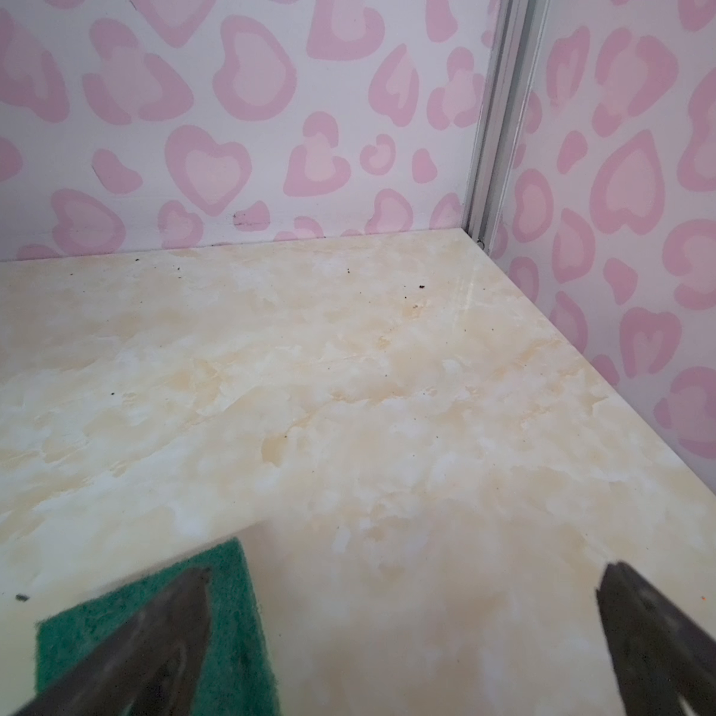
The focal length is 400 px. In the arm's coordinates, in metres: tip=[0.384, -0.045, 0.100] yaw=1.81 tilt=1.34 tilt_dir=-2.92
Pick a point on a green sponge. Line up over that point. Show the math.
Green sponge: pixel (234, 687)
Where the gripper would land: (385, 701)
Error right in the picture ≈ -0.052 m
Error up in the picture ≈ -0.002 m
Picture right, in the arm's axes = (cos(yaw), sin(yaw)) = (cos(1.81), sin(1.81)) = (-0.237, 0.972)
Picture up, in the arm's axes = (-sin(yaw), cos(yaw)) = (-0.972, -0.237)
Move = error right × picture right + error up × picture up = -0.052 × (-0.237, 0.972) + (-0.002) × (-0.972, -0.237) = (0.014, -0.050) m
New position = tip + move = (0.384, -0.045) + (0.014, -0.050) = (0.398, -0.095) m
Length of the move = √(0.014² + (-0.050)²) = 0.052 m
Lined up before moving (within 0.02 m)? 0.052 ≥ 0.02, so no
